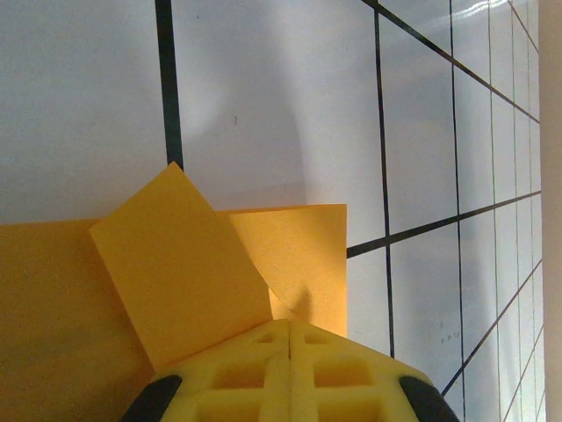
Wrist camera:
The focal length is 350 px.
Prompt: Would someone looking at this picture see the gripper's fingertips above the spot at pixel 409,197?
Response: No.

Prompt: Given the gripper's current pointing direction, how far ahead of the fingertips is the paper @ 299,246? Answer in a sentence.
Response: The axial distance from the jaws to the paper @ 299,246 is 15 mm.

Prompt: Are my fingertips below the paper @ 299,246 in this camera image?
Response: Yes.

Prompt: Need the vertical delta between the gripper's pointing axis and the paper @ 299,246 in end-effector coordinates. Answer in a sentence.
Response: The vertical component of the paper @ 299,246's offset from the gripper axis, in the wrist image, is 20 mm up.

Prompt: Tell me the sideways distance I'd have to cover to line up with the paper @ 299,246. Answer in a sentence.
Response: To line the gripper up with the paper @ 299,246, it needs to move 4 mm right.

